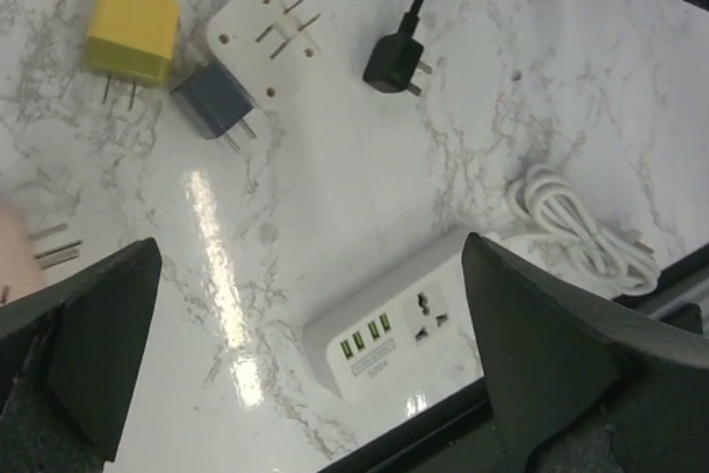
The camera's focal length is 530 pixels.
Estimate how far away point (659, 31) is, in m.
0.526
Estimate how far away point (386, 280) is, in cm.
36.9
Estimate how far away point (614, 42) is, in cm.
49.2
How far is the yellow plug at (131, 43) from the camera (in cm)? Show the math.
Real span ≈ 4.1 cm
Edge pixels: (87, 32), (172, 53)
Span in pixels = √((172 - 87)² + (53 - 32)²) = 88 px
Depth = focal length × real span / span in pixels = 530 × 4.1 / 88 = 24.7 cm
